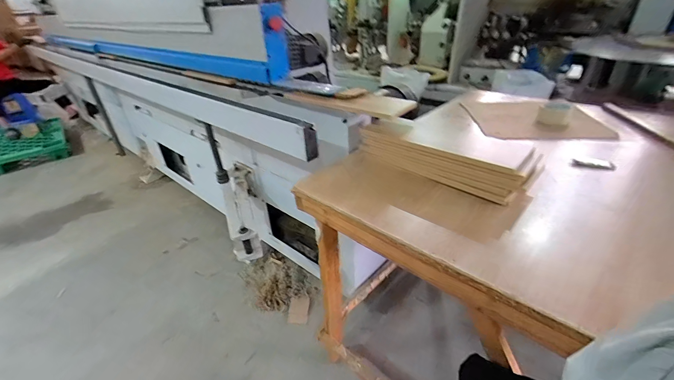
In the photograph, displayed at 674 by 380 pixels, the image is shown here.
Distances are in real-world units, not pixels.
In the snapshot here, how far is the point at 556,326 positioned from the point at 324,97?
0.694 m

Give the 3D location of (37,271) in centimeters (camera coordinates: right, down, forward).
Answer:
(-156.4, 42.3, 163.7)

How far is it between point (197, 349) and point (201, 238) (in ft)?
2.422

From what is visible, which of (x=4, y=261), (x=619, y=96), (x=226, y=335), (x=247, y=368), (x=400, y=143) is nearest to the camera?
(x=400, y=143)

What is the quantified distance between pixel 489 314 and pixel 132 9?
2.031 metres

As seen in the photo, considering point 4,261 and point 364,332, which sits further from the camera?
point 4,261

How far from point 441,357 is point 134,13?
212.5 centimetres

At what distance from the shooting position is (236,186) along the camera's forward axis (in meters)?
1.250

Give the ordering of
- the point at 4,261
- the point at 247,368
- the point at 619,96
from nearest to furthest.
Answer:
the point at 247,368, the point at 4,261, the point at 619,96

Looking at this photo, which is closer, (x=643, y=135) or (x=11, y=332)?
(x=643, y=135)

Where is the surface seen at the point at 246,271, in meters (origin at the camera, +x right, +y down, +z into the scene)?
(-0.458, 0.408, 1.579)

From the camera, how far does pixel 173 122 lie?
171.0cm

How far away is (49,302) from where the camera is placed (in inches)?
58.15

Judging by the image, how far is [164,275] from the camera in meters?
1.450

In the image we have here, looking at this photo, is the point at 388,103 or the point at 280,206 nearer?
the point at 388,103

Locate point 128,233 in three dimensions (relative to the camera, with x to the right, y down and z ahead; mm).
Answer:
(-1212, 255, 1822)

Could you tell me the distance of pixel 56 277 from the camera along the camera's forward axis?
1594mm

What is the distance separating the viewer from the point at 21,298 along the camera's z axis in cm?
149.5

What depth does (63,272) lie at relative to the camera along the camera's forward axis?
162.0 centimetres

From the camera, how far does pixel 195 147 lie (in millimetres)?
1659

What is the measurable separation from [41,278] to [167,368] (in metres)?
1.063

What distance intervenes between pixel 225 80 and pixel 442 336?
4.266 ft

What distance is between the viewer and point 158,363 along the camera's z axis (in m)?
1.092
